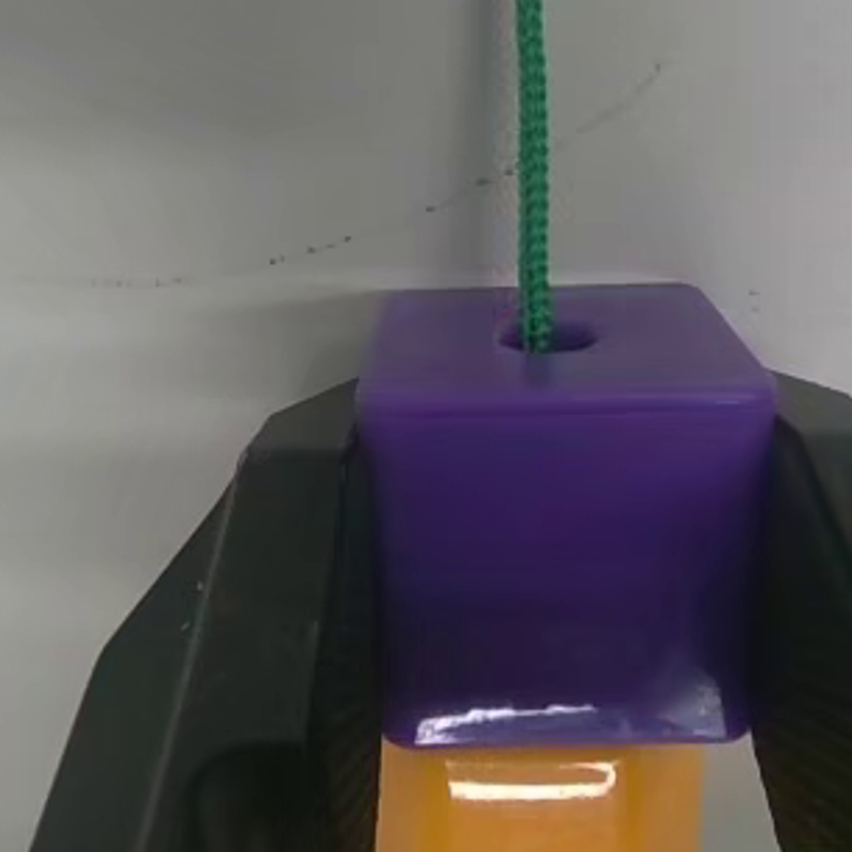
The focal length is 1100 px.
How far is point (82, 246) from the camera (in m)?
0.100
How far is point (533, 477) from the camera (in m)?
0.076
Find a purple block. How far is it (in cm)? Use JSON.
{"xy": [569, 497], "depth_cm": 7.6}
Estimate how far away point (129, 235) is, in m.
0.099
